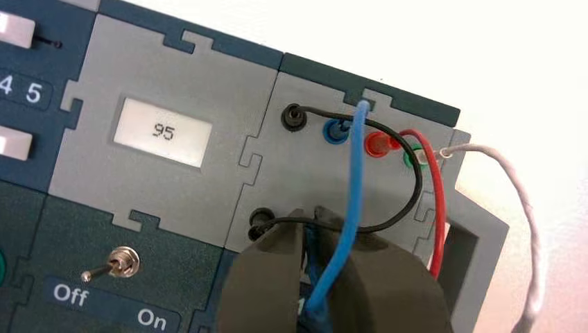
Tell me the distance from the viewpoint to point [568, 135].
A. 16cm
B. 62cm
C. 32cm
A
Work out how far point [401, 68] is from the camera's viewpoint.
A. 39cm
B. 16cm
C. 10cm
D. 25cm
B
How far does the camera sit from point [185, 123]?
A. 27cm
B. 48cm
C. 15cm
C
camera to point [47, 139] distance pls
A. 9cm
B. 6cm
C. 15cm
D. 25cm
C
